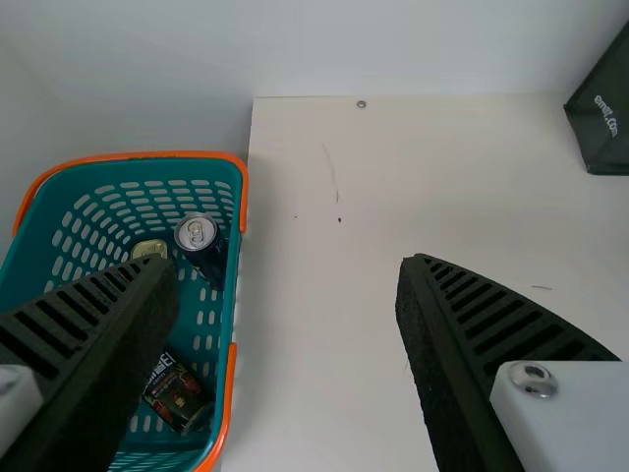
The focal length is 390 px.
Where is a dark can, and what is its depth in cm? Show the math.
Location: (200, 240)
Endpoints: (190, 263), (223, 238)
Apparent size = √((223 - 190)² + (263 - 238)²) = 41 px
True size ≈ 5.4 cm
Distance = focal length · true size / apparent size = 390 · 5.4 / 41 = 51.4 cm
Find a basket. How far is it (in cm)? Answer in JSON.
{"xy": [88, 208], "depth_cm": 54.1}
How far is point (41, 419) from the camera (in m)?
0.06
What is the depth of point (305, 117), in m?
0.59
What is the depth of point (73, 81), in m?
0.59
